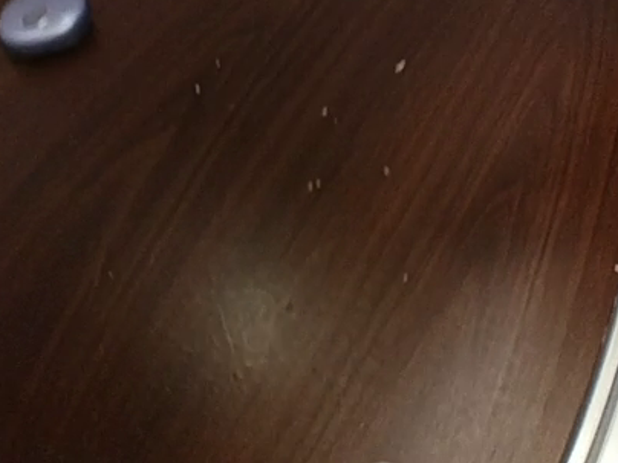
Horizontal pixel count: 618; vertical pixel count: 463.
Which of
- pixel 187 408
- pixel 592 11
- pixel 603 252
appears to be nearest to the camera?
pixel 187 408

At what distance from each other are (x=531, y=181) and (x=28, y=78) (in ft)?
1.037

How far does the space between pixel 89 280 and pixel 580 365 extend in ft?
0.853

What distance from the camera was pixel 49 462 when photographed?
20.8 centimetres

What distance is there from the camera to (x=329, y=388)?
0.764 ft

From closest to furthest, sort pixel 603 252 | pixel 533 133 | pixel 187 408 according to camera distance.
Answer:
pixel 187 408 < pixel 603 252 < pixel 533 133

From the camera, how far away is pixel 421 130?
290 mm

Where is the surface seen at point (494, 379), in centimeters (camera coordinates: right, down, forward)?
(9.2, 7.5, 24.0)

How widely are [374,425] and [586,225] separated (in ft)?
0.568

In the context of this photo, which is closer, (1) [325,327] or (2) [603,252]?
(1) [325,327]

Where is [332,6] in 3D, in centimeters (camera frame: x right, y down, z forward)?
(1.3, -15.0, 32.2)

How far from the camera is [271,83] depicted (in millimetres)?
294

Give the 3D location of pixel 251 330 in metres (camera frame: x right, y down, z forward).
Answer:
(-0.028, 0.047, 0.241)

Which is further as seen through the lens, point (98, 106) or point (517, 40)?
point (517, 40)

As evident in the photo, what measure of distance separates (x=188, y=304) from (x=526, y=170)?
20.6 cm

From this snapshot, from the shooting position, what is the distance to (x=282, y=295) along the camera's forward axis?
0.248 m

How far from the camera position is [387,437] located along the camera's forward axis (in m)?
0.226

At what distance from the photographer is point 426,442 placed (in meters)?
0.226

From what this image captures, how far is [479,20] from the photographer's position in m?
0.332

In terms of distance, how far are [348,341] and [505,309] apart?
0.086 m

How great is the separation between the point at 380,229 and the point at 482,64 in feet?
0.469

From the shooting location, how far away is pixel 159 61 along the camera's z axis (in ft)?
0.965

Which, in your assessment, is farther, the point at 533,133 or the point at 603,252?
the point at 533,133
